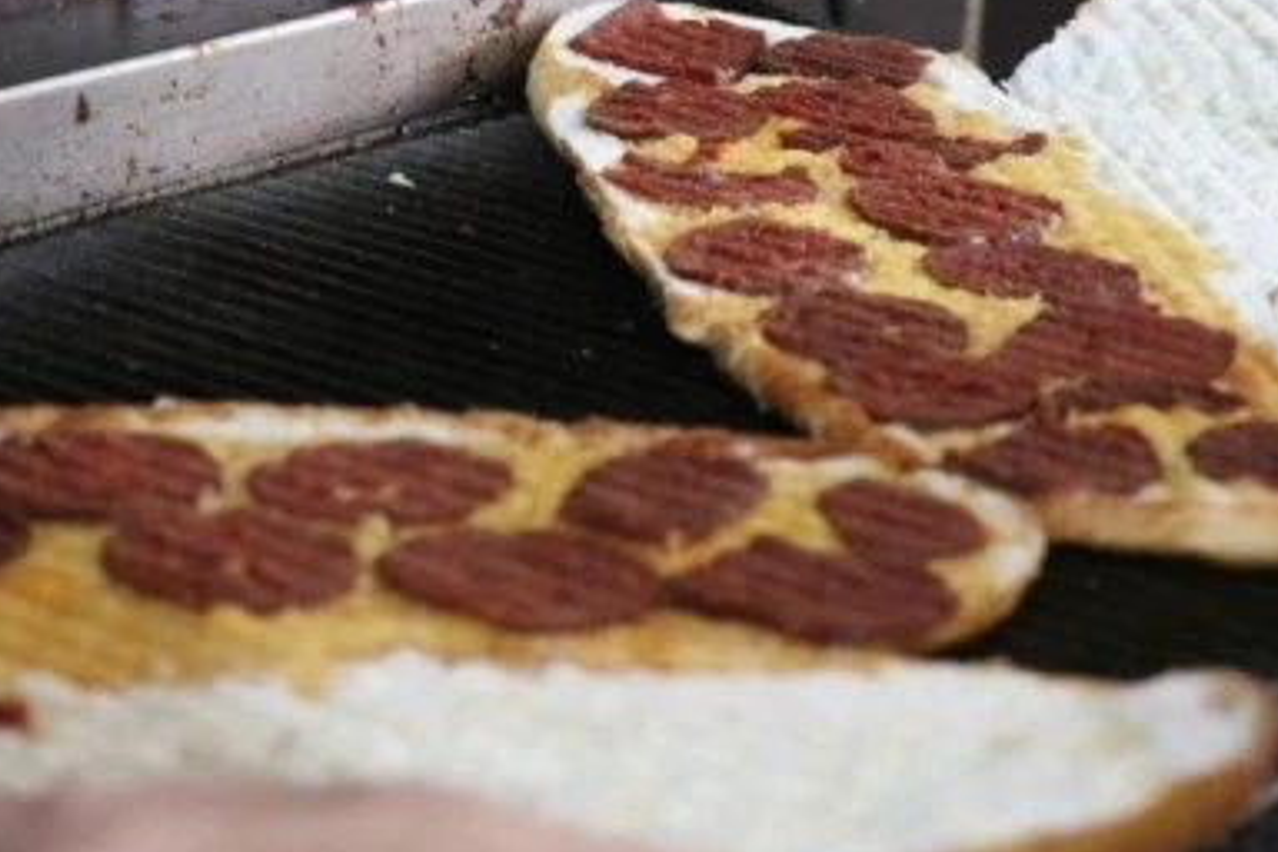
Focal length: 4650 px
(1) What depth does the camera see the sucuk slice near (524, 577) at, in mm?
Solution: 783
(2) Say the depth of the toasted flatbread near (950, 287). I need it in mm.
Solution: 935
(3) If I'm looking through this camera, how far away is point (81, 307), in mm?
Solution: 914
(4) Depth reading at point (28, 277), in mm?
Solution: 930
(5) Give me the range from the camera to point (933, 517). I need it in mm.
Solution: 811
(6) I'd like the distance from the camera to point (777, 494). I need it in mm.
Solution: 825
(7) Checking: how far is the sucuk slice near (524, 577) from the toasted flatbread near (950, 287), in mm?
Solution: 182
